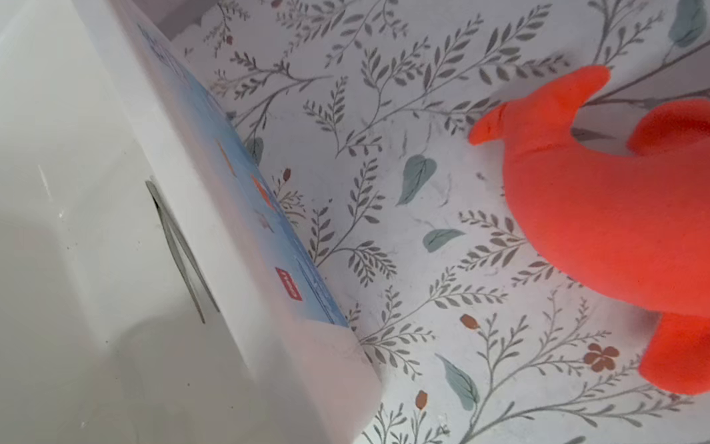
Query: Report the depth value at the surface at (274, 344). Give it in cm. Leave out the unit.
Result: 10.9
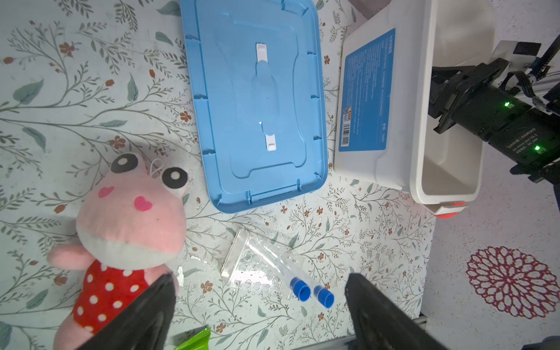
Query: Report the depth value at the surface at (144, 47). Give it in cm. Leave out the unit.
Result: 25.7
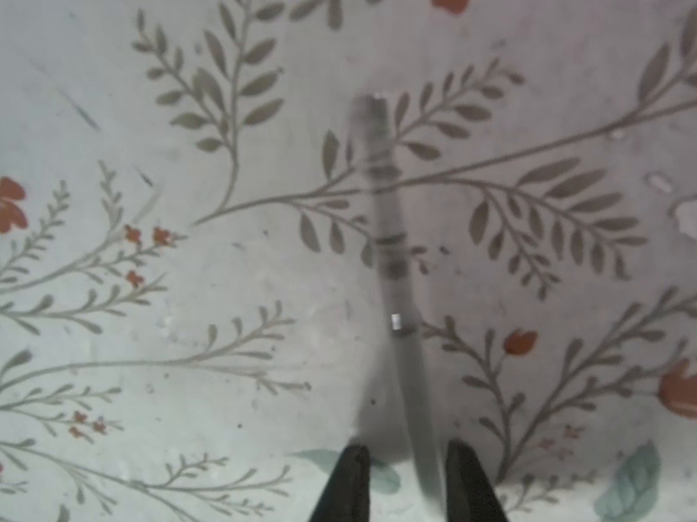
Query: Report the depth value at the surface at (604, 318). Give it in cm. Leave out the unit.
Result: 7.2
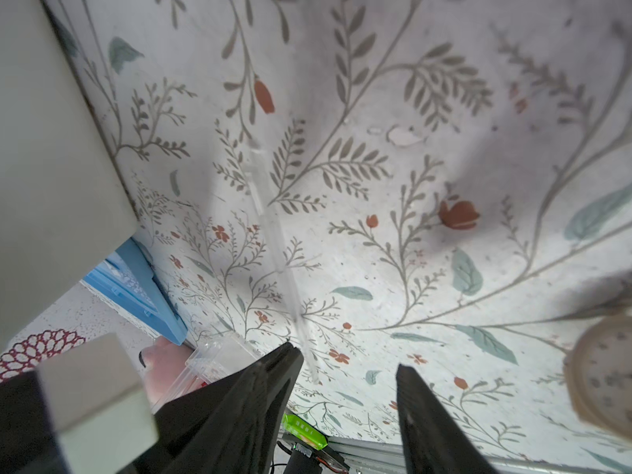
Query: Report the depth value at the surface at (340, 73). Give it in cm. Leave out the unit.
Result: 7.9
